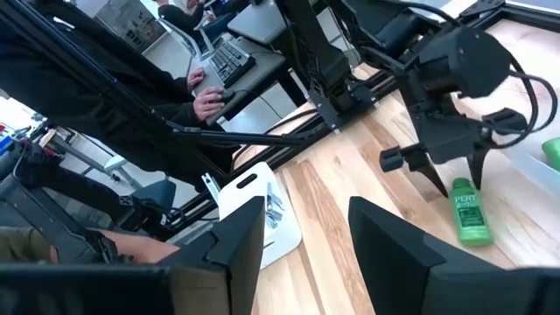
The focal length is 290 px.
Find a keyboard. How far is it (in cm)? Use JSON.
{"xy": [232, 61], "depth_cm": 114.7}
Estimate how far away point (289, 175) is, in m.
0.685
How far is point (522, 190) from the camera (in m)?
0.386
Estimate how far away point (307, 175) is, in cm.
64.9
